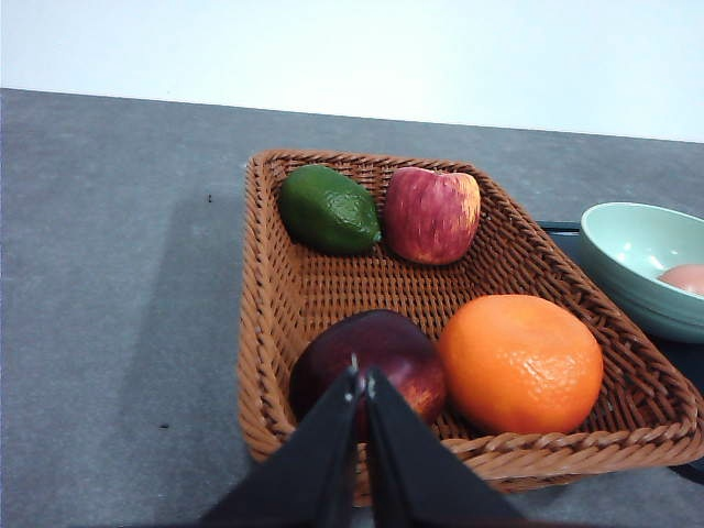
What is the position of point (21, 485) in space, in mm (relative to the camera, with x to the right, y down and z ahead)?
(-145, 94, 209)

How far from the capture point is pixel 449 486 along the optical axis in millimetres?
76

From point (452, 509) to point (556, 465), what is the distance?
0.129m

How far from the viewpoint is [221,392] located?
26.7 centimetres

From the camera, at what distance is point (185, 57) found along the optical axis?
0.633 metres

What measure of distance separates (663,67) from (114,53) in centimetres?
77.6

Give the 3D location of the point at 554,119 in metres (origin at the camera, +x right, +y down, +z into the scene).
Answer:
(0.292, -0.223, 0.778)

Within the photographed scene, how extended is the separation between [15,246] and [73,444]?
0.187 meters

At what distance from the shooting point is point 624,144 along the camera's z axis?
787 millimetres

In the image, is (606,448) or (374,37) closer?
(606,448)

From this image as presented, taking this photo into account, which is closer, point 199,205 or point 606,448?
point 606,448

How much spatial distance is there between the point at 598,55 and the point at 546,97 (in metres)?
0.090

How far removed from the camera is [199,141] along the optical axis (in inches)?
22.07

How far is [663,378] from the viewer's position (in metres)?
0.228

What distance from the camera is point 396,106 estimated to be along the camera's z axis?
2.363 feet

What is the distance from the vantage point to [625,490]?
24.9 cm

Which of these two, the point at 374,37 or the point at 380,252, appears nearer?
the point at 380,252
